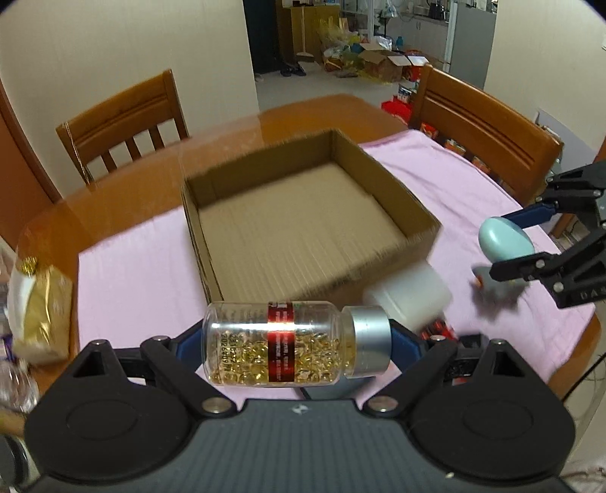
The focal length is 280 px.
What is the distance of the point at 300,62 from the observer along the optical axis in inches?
124.00

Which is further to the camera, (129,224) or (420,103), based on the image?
(420,103)

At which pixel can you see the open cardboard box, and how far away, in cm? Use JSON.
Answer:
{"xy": [379, 190], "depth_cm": 37.4}

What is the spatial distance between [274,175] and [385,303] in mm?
271

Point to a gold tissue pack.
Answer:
(38,311)

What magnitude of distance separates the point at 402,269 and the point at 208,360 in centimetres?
24.0

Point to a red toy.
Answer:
(438, 330)

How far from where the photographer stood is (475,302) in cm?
30.4

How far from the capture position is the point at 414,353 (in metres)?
0.106

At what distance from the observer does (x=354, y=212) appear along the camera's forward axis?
1.257 feet

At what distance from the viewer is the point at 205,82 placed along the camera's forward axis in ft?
5.577

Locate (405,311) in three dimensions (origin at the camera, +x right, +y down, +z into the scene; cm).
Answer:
(10.6, 5.6, 26.5)

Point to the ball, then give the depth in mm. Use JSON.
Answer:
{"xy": [506, 238], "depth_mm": 183}

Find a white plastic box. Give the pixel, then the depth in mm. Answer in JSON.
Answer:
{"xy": [413, 300], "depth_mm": 272}

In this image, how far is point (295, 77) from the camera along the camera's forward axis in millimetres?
2886

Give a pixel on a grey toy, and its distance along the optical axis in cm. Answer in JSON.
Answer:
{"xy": [496, 290], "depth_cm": 26.9}

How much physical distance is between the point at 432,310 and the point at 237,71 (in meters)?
2.142

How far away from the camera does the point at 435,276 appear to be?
28.6 cm

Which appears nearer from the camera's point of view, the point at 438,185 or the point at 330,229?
the point at 330,229

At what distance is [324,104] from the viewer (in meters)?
0.646

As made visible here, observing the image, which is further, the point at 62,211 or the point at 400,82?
the point at 400,82

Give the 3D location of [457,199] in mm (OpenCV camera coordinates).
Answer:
(257, -91, 403)

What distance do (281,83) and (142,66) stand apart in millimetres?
1782
